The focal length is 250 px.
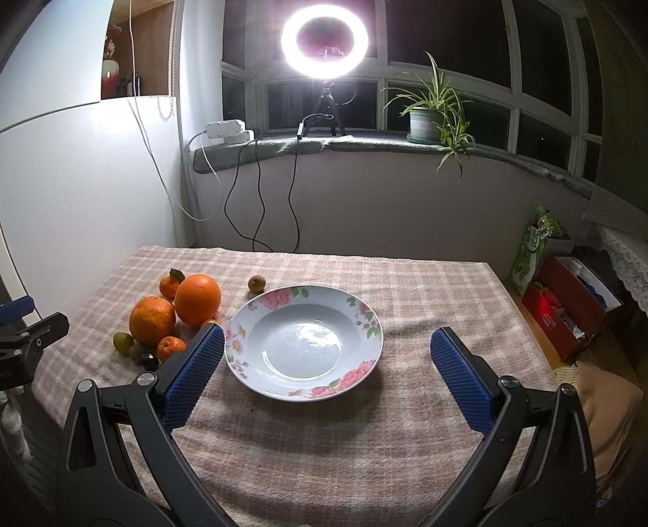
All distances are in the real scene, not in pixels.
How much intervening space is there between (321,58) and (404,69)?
0.736m

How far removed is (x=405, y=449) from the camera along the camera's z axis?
17.0 cm

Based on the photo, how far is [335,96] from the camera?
1.219 meters

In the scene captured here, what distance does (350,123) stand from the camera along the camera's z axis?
1297 mm

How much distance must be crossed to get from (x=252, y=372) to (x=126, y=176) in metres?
0.578

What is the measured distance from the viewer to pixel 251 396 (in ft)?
0.732

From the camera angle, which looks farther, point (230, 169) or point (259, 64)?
point (259, 64)

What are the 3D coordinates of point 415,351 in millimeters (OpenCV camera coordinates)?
(110, 116, 276)

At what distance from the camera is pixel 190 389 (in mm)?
72

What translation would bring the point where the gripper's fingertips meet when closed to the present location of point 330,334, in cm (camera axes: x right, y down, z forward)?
(0.5, 6.1, 17.2)

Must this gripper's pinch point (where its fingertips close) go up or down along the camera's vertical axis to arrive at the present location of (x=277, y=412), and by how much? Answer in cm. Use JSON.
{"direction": "down", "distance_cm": 11.8}

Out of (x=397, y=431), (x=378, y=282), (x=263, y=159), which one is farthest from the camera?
(x=263, y=159)

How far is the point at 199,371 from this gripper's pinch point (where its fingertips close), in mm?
70

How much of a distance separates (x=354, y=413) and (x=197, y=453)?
6.35 inches

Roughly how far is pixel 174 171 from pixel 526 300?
4.155ft

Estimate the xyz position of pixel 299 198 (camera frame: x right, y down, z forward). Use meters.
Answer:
(-0.074, -0.166, 0.711)

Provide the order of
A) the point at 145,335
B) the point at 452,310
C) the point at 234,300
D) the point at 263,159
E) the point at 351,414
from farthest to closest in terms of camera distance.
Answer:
the point at 263,159, the point at 234,300, the point at 452,310, the point at 145,335, the point at 351,414

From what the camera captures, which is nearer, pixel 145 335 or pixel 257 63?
pixel 145 335

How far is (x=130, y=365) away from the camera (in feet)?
0.761

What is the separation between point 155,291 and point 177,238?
396 mm

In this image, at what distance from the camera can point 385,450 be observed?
0.563 ft

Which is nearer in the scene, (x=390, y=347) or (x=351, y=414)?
(x=351, y=414)

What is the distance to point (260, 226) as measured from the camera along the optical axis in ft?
2.480

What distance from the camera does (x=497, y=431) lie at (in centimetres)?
4.1

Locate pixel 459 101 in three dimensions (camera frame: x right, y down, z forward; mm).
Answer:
(377, -435, 532)

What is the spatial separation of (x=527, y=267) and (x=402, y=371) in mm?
758

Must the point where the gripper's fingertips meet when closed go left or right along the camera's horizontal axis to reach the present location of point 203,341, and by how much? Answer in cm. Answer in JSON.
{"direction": "left", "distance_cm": 5.1}
